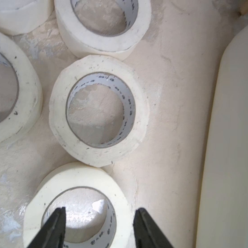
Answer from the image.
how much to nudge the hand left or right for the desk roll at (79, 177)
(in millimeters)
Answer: left 24
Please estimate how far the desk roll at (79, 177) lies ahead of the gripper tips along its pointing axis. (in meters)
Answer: 0.061
